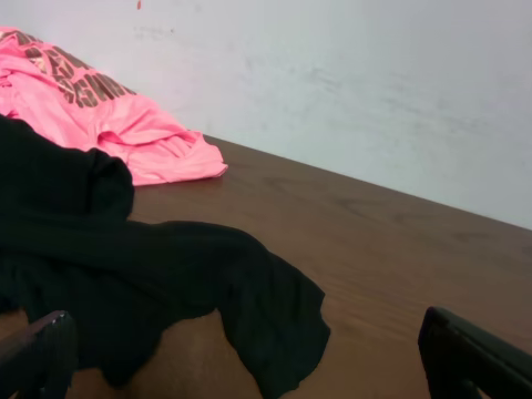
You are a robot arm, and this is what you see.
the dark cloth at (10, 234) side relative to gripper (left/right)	left
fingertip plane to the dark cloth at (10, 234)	12.6 centimeters
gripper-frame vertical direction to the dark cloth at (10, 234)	down
